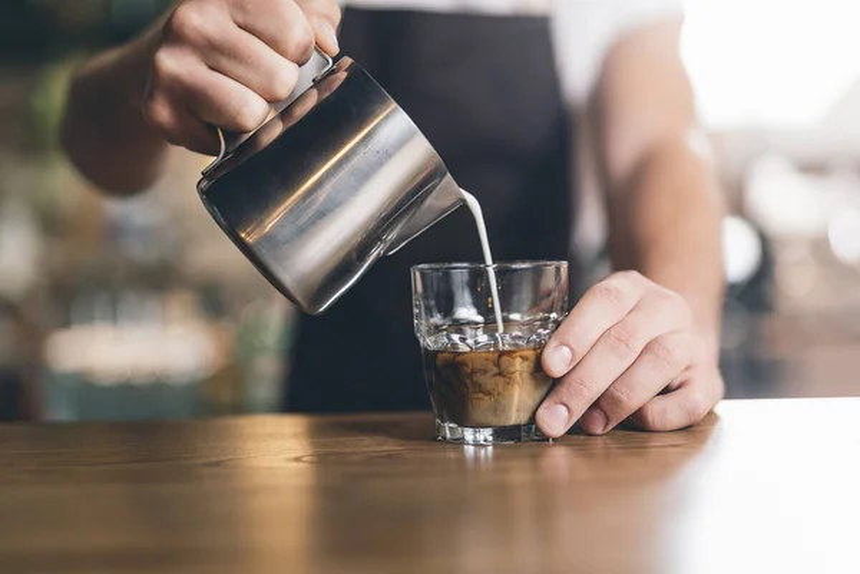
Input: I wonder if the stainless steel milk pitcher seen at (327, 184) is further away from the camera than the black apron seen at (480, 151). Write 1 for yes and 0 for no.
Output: 0
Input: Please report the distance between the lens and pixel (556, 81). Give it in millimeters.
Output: Roughly 1166 millimetres
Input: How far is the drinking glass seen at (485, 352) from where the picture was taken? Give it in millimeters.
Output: Roughly 733 millimetres
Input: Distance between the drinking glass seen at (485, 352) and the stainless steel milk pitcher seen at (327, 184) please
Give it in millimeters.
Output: Roughly 106 millimetres
